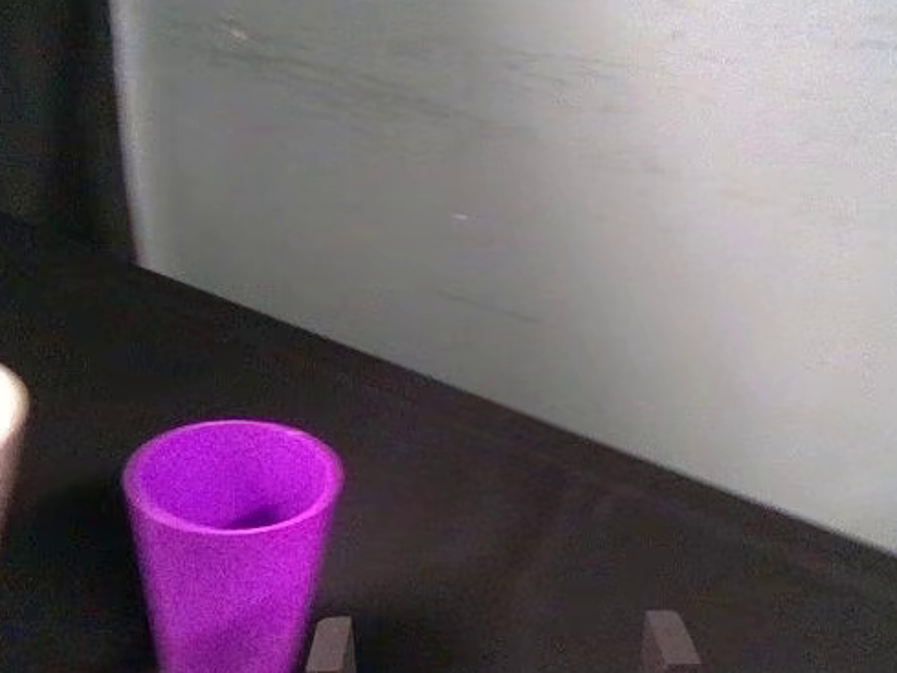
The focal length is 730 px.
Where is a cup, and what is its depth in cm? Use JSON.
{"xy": [232, 499], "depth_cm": 27.0}
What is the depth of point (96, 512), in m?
0.342
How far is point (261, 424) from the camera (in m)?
0.260
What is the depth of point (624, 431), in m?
0.787
